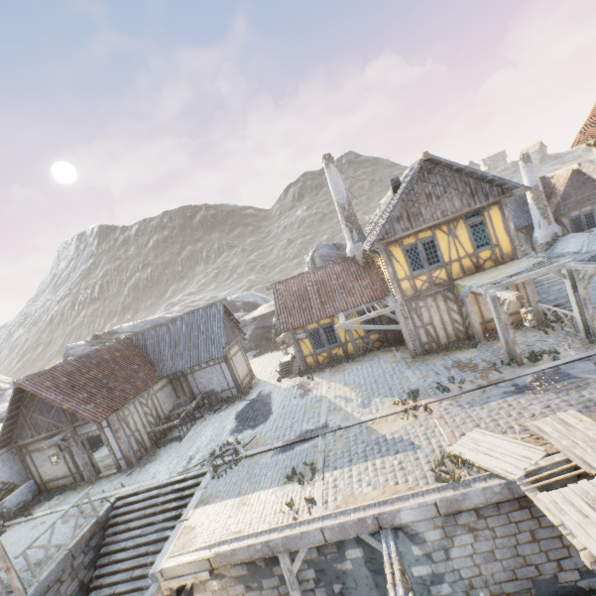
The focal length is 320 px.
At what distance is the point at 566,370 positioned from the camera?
34.1 feet

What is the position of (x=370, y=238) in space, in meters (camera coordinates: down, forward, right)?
(-3.10, 16.48, 3.77)

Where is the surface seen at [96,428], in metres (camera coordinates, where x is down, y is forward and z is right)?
(6.33, 15.45, -9.74)

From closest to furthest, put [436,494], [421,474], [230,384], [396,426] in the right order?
[436,494] → [421,474] → [396,426] → [230,384]

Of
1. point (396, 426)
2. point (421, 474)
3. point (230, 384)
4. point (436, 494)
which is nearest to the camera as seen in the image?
point (436, 494)

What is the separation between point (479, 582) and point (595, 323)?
30.4 ft

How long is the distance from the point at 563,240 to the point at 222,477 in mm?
26433

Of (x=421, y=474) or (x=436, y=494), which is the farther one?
(x=421, y=474)

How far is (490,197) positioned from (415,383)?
8.88 m

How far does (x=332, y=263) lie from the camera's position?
20.6 metres

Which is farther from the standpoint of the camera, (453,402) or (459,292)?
(459,292)

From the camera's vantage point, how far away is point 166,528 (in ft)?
38.9

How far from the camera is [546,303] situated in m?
16.2

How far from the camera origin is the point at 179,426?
18.4m

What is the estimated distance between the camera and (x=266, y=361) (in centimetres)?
2608

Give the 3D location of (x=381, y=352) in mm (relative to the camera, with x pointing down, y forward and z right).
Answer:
(3149, 18295, 4817)

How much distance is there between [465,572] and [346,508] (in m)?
3.05

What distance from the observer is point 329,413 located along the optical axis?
13.6 meters

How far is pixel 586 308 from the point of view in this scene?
11144 millimetres

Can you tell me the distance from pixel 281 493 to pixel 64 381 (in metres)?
12.7

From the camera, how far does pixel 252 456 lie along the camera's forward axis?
12.6 metres

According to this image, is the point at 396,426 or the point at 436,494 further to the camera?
the point at 396,426

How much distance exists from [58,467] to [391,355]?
18039mm
